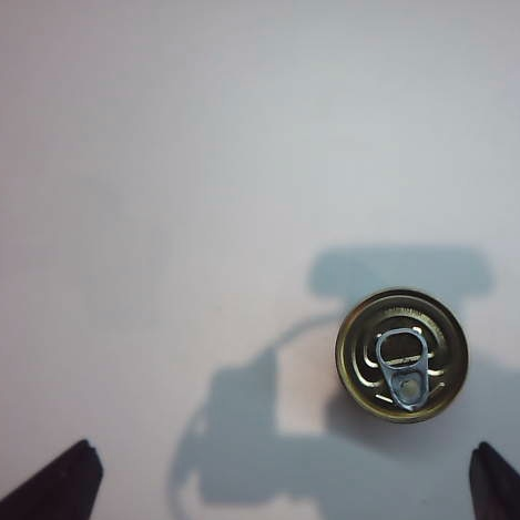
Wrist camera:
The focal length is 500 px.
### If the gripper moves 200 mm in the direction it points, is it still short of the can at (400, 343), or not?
no

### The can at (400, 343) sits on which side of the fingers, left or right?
right

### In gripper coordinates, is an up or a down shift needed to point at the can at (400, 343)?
down

